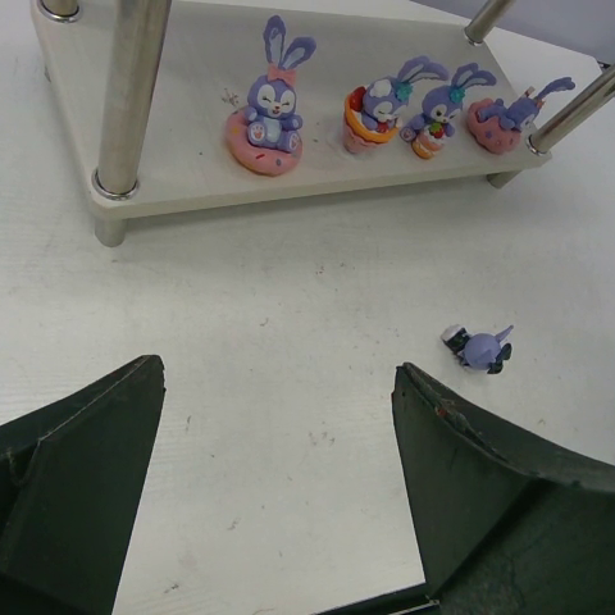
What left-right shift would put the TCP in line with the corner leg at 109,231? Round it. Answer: left by 0.13 m
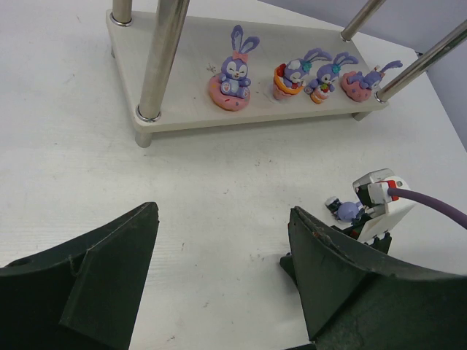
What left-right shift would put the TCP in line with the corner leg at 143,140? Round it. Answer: left by 0.12 m
